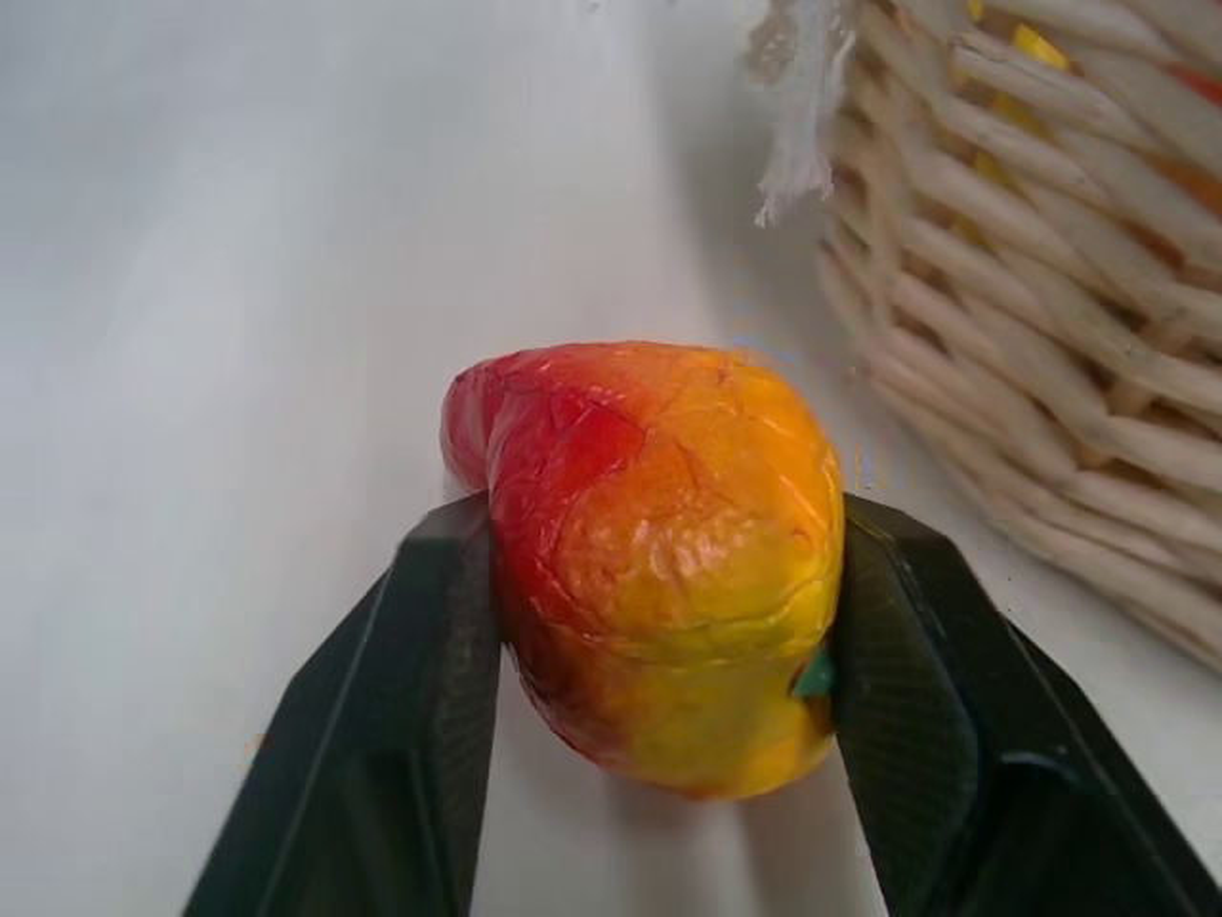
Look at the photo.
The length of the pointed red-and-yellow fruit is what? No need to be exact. 2 in
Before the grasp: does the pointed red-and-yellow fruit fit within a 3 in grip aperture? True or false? true
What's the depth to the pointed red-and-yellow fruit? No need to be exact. 3 in
